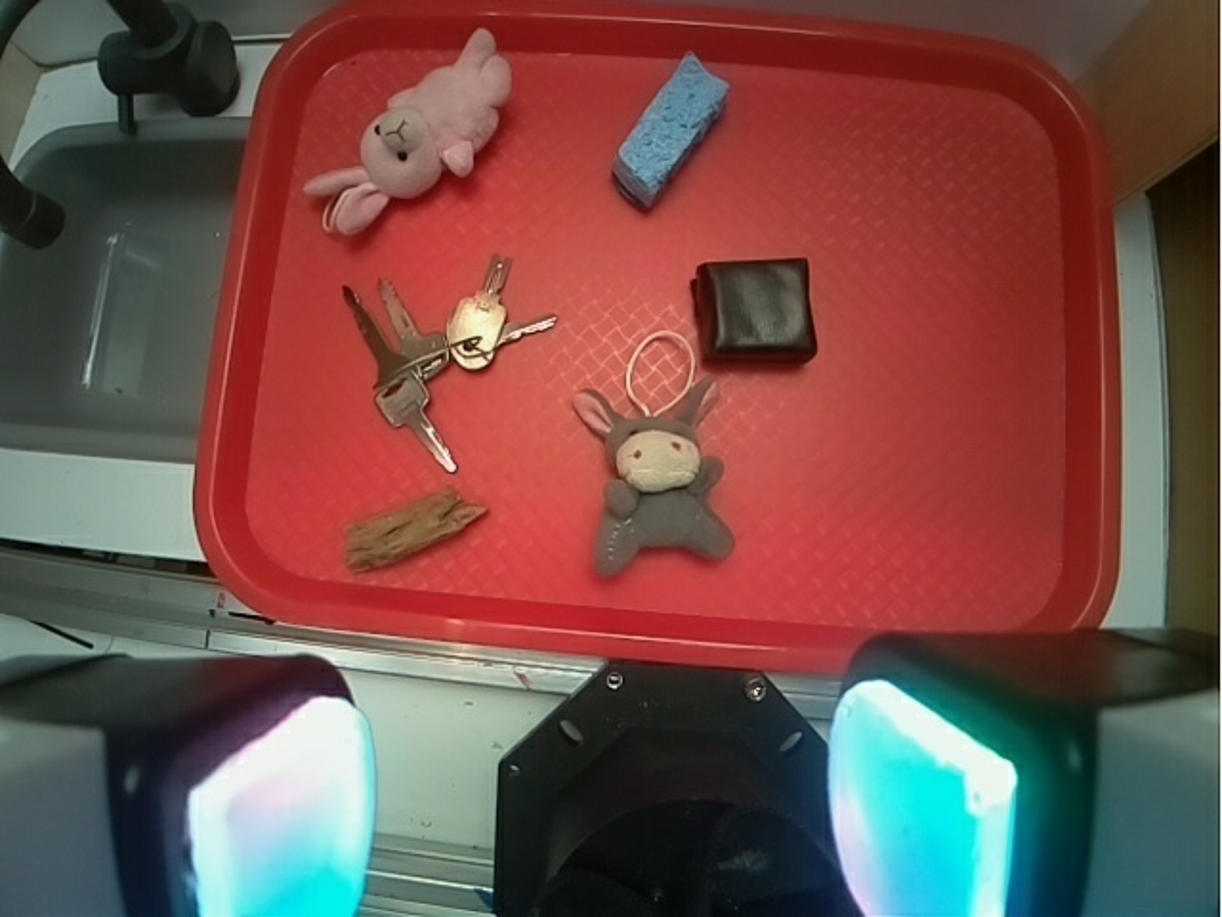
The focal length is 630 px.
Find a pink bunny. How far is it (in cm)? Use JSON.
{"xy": [440, 123], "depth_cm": 27.1}
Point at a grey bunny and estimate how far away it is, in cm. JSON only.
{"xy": [655, 501], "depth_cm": 24.7}
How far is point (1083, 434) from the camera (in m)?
0.267
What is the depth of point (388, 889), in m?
0.273
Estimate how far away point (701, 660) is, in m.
0.258
